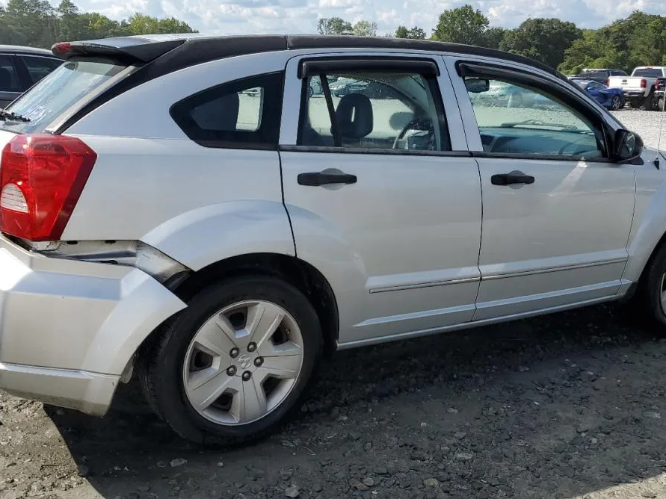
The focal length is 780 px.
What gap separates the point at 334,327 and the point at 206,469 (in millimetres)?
851

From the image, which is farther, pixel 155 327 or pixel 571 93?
pixel 571 93

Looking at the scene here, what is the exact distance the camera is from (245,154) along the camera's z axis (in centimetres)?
322

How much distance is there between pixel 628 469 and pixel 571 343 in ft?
5.12

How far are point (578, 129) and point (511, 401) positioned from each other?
160 centimetres

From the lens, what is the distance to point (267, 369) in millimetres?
3399

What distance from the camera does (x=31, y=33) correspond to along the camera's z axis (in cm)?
7007

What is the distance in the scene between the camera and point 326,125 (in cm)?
348

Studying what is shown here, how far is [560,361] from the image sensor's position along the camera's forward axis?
4.51 meters

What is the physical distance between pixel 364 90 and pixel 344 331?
45.1 inches

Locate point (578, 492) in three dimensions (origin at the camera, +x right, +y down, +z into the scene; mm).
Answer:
(992, 984, 3131)

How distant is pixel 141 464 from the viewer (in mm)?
3288

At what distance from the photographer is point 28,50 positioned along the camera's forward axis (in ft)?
29.5

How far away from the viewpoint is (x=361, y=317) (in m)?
3.65

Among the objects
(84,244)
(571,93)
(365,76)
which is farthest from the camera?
(571,93)

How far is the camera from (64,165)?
2879 millimetres

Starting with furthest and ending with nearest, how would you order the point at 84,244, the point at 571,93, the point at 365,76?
the point at 571,93, the point at 365,76, the point at 84,244

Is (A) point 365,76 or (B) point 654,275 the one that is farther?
(B) point 654,275

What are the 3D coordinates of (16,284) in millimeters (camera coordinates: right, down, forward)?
(-1192, 130, 2939)

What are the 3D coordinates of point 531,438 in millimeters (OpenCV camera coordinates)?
(919, 871, 3574)

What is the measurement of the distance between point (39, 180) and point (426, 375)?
2313 millimetres

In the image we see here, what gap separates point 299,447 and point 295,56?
1746 mm
